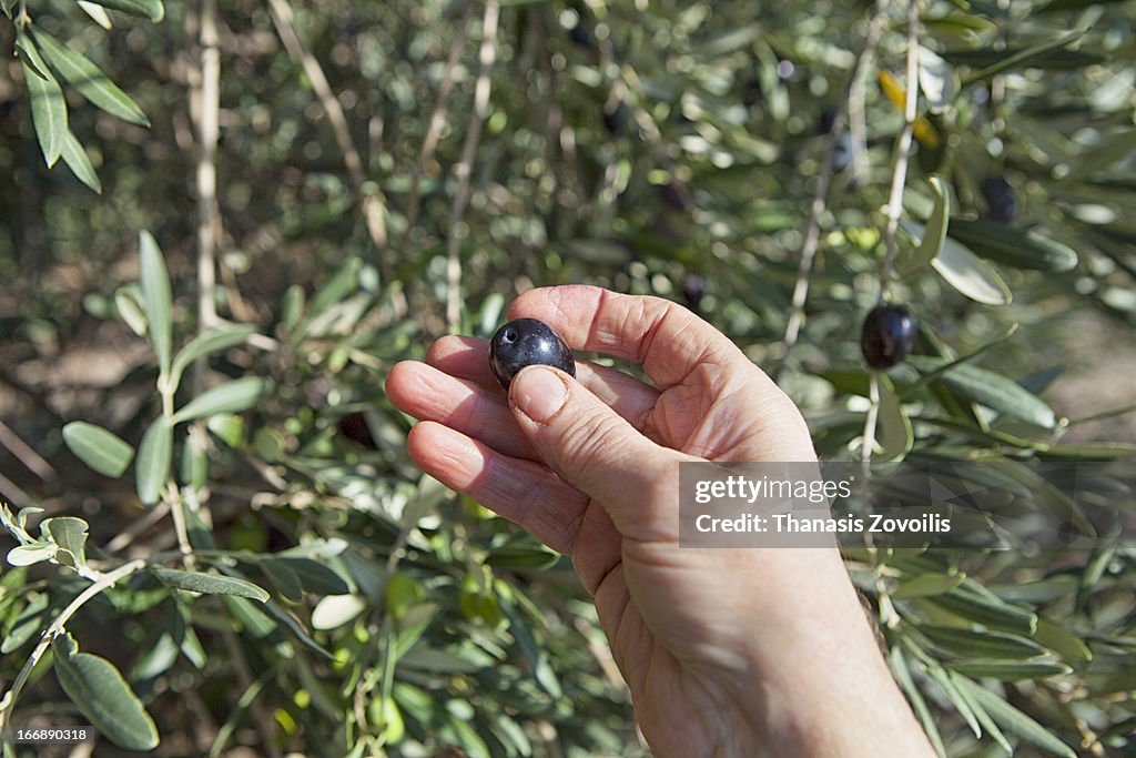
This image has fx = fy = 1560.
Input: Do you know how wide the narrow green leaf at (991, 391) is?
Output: 0.010 m
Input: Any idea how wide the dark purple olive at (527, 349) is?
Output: 0.020 m
